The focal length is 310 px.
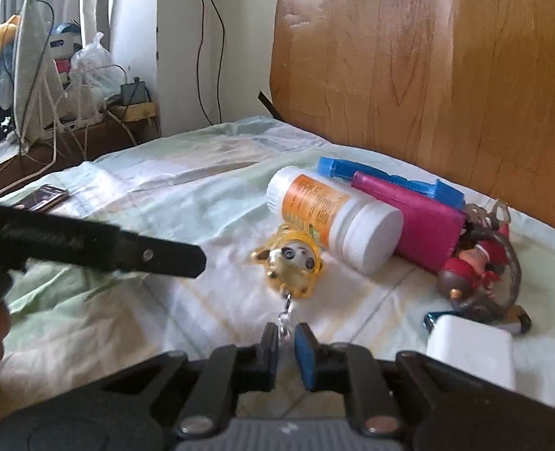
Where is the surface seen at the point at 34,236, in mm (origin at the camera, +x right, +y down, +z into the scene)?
(-87, 1, 87)

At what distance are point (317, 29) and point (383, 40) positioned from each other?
13.2 cm

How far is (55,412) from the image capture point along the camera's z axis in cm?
4.7

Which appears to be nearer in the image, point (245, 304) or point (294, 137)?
point (245, 304)

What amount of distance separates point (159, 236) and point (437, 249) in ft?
0.707

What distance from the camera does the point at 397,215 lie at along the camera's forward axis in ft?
0.666

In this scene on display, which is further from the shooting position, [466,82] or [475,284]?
[466,82]

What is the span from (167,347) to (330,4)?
537mm

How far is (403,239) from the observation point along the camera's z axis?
8.70 inches

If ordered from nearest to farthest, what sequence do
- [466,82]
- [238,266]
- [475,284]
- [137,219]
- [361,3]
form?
[475,284], [238,266], [137,219], [466,82], [361,3]

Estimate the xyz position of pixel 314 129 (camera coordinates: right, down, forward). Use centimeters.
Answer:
(6.7, -17.9, 56.2)

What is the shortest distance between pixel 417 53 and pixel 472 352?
15.77 inches

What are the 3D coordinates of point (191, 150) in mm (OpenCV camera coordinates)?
(-136, -121, 477)

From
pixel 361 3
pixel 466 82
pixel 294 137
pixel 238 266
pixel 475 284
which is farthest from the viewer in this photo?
pixel 294 137

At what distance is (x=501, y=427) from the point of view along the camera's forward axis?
1.63 inches

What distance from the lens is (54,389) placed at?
4.66 inches

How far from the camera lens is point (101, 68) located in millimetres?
677

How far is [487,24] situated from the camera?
26.7 cm

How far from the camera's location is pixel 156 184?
1.127 feet

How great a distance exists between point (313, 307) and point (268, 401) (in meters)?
0.070

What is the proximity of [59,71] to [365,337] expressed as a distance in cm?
150.1

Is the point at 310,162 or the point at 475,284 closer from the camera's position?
the point at 475,284

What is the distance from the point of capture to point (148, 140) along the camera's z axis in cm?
70.2
